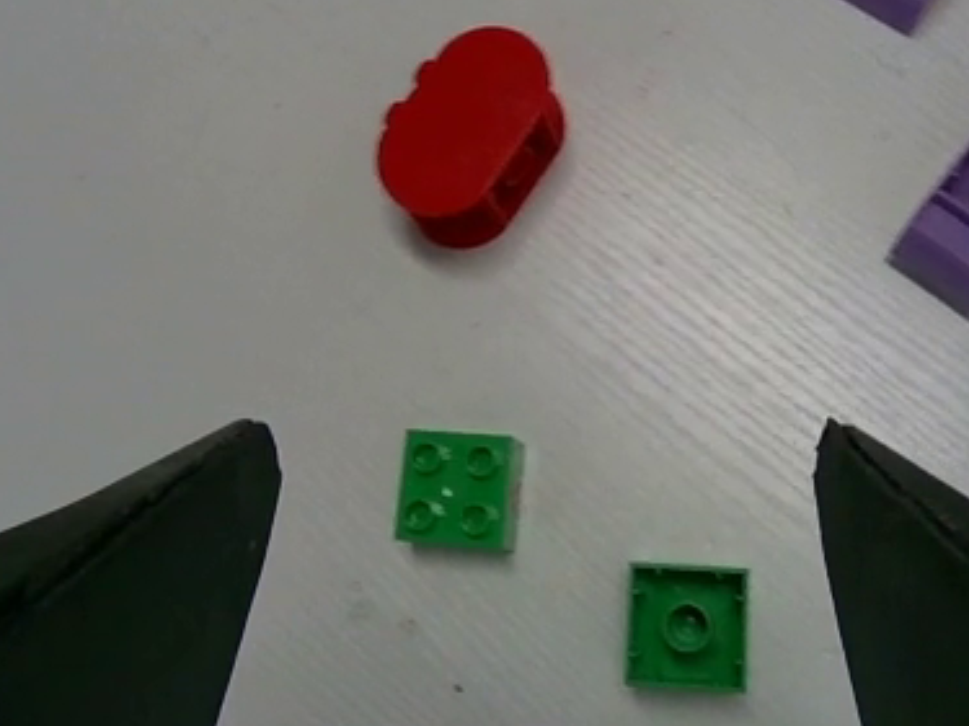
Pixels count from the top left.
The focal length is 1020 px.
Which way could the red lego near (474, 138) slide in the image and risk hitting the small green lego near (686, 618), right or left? right
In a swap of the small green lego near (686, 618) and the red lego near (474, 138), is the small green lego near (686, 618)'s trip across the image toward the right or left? left
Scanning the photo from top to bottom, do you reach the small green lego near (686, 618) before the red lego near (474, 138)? no
